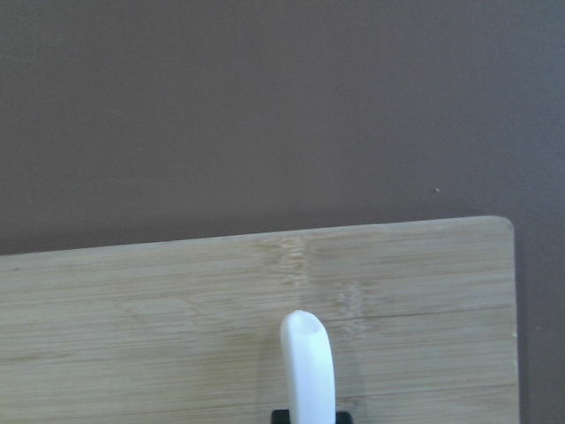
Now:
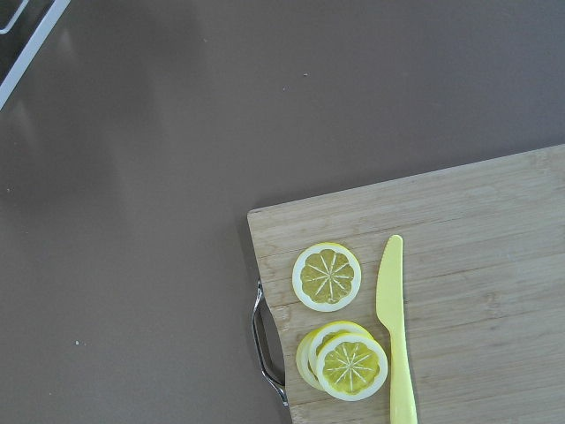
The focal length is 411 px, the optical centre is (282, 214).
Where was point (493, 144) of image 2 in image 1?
[215, 207]
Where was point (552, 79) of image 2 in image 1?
[346, 91]
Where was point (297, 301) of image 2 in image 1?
out of view
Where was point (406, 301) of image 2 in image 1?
out of view
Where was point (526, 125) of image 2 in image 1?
[285, 178]
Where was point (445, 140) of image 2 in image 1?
[119, 188]
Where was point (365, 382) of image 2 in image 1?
out of view
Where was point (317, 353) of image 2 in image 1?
out of view
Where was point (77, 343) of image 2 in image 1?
out of view
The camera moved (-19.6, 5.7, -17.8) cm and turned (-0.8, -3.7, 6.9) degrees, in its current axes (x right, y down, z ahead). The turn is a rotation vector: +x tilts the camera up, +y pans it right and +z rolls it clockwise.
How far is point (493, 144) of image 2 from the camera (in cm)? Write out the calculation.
In image 1: (215, 207)
Lens distortion: small
Without the rotation = (215, 207) rotated by (0.8, 3.7, -6.9) degrees = (241, 208)
Parallax in x = 241 − 493 = -252 px
Pixels from centre = 241 − 282 = -41 px
Depth = (focal length × move right − pixels from centre × move ahead) ÷ parallax = (411 × (-19.6) − (-41) × (-17.8)) ÷ (-252) = (-8055.6 − 729.8) ÷ (-252) = -8785.4 ÷ (-252) = 34.9 cm
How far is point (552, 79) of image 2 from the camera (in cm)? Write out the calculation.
In image 1: (346, 91)
Lens distortion: small
Without the rotation = (346, 91) rotated by (0.8, 3.7, -6.9) degrees = (358, 75)
Parallax in x = 358 − 552 = -194 px
Pixels from centre = 358 − 282 = 76 px
Depth = (focal length × move right − pixels from centre × move ahead) ÷ parallax = (411 × (-19.6) − 76 × (-17.8)) ÷ (-194) = (-8055.6 − (-1352.8)) ÷ (-194) = -6702.8 ÷ (-194) = 34.6 cm
